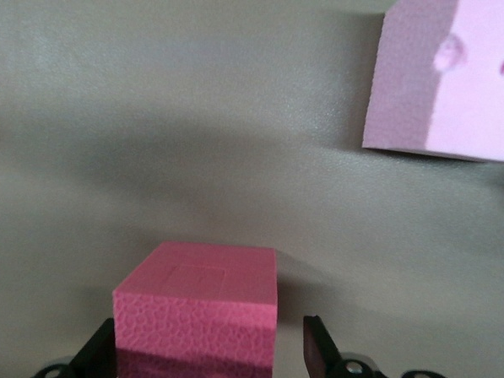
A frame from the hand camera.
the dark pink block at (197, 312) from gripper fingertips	6 centimeters
